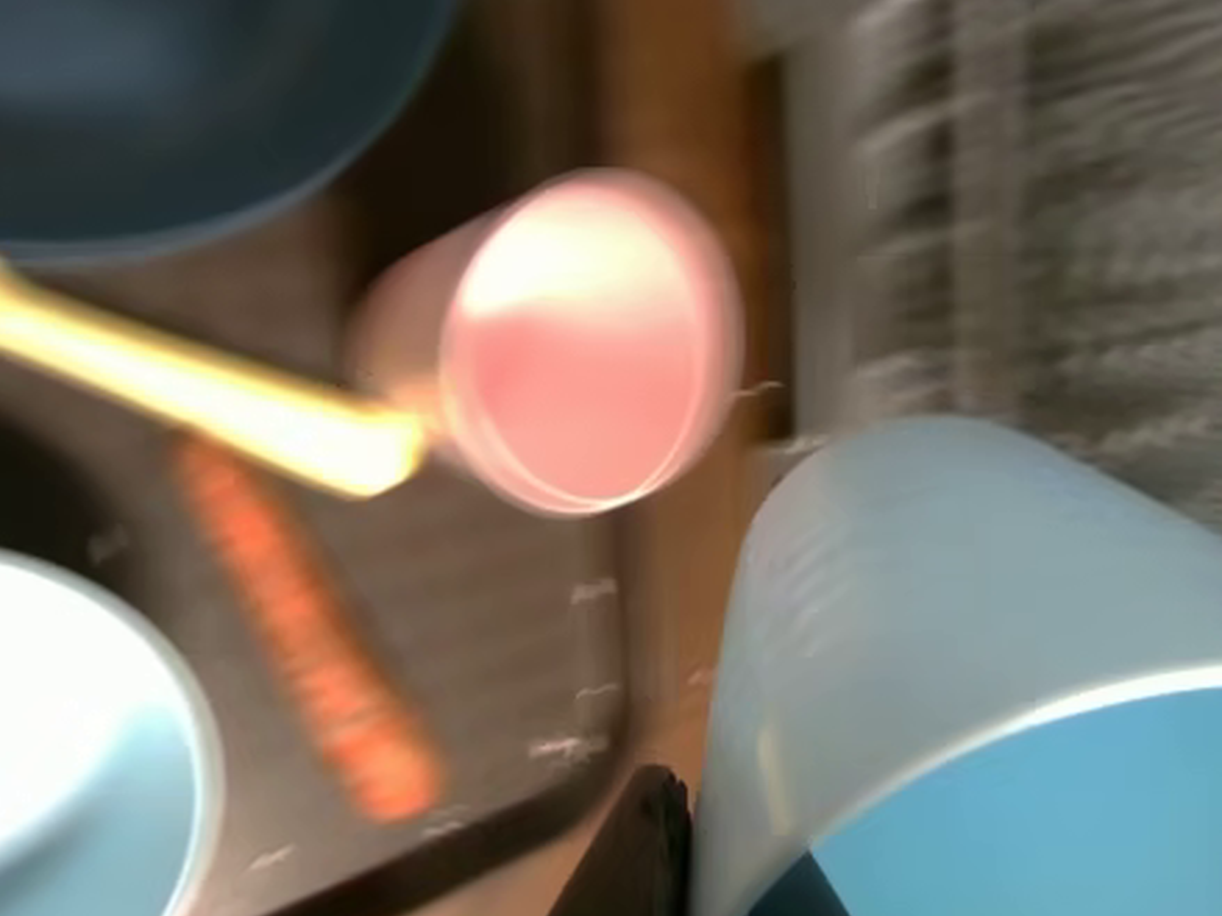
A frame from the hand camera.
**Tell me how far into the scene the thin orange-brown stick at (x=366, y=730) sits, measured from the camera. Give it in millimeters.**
251 millimeters

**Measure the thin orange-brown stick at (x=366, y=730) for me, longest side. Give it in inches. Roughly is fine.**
5 inches

